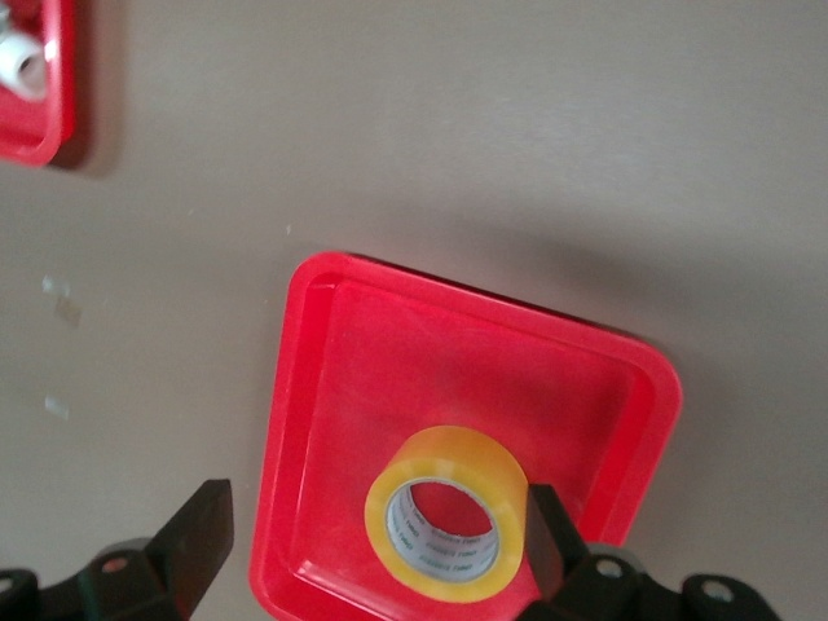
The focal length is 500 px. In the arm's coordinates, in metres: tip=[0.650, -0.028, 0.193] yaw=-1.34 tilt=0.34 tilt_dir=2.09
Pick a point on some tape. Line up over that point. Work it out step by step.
Tape: pixel (446, 566)
Spot straight below the gripper: (491, 340)
Offset right in the picture ≈ -0.024 m
Offset up in the picture ≈ -0.164 m
Picture right, in the arm's axes = (cos(yaw), sin(yaw)) = (cos(-1.34), sin(-1.34)) = (0.229, -0.973)
Picture up, in the arm's axes = (-sin(yaw), cos(yaw)) = (0.973, 0.229)
Move = offset right * picture right + offset up * picture up = -0.024 * (0.229, -0.973) + (-0.164) * (0.973, 0.229) = (-0.165, -0.014) m
New position = tip + move = (0.650, -0.028) + (-0.165, -0.014) = (0.485, -0.042) m
Length of the move = sqrt((-0.165)^2 + (-0.014)^2) = 0.166 m
Lined up already (within 0.02 m)? 0.166 >= 0.02, so no
